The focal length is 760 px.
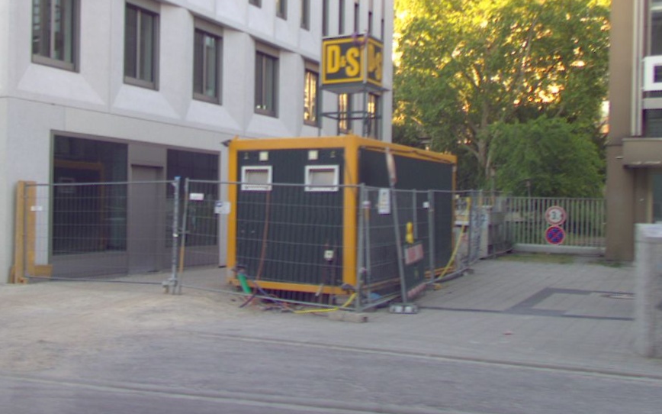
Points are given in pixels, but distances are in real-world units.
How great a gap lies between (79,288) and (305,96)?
14.1 m

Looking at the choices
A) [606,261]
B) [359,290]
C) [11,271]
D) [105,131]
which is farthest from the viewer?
[606,261]

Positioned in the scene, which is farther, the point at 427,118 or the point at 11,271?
the point at 427,118

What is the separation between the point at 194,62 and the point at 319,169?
8.46 meters

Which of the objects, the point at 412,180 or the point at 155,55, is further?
the point at 155,55

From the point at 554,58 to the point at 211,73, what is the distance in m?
40.0

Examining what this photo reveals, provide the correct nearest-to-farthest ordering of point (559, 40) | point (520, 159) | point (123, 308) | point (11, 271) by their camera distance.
point (123, 308), point (11, 271), point (520, 159), point (559, 40)

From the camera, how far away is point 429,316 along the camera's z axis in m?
12.3

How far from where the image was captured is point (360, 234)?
505 inches

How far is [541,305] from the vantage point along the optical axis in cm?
1391

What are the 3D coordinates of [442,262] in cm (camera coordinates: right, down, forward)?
(232, 115, 1676)

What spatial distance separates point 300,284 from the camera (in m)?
13.0

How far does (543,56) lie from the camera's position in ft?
179

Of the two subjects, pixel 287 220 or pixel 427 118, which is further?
pixel 427 118

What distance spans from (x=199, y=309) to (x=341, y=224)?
2.78 meters

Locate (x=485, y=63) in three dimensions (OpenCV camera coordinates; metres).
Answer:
(11.64, -10.75, 61.08)

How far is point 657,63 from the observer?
66.3ft

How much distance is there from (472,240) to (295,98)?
875 cm

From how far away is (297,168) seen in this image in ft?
43.2

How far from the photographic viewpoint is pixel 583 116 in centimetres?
5312

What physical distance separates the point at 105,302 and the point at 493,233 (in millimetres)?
13663

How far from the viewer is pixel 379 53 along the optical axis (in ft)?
52.1

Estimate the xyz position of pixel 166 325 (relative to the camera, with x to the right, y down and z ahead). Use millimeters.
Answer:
(-2257, 1584, 10255)
